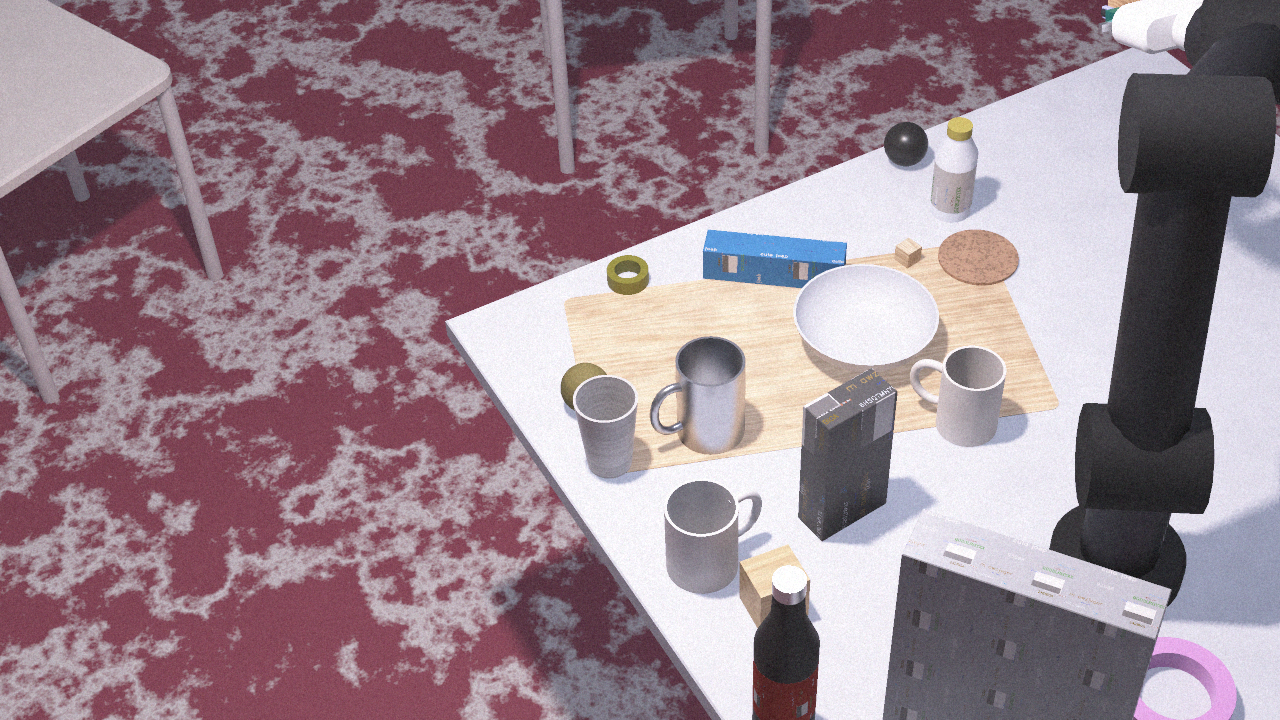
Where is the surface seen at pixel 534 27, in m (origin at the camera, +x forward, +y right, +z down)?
(3.749, -0.224, -0.707)

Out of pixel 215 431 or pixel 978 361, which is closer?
pixel 978 361

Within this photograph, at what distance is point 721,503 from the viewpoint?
5.932 feet

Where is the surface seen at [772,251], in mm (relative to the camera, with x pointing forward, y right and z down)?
(2100, 158, -129)

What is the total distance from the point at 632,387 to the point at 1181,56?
2.154m

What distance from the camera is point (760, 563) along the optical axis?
69.33 inches

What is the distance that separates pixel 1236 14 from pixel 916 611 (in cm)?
64.5

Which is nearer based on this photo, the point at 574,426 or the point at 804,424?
the point at 804,424

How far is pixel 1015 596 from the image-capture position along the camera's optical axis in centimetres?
141.9

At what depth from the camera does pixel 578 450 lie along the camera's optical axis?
195.3cm

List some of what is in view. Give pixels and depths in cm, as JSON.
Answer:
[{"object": "box", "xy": [846, 453], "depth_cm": 177.2}, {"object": "bottle", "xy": [786, 653], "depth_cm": 157.1}]

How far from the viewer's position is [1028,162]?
227.2 cm

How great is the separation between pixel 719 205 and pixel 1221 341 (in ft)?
4.650

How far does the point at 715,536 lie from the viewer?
174.7cm

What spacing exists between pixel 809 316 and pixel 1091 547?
45.8 cm

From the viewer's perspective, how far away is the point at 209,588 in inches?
107.70

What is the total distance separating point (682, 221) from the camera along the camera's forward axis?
3.298m

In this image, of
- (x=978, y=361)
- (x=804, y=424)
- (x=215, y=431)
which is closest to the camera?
(x=804, y=424)
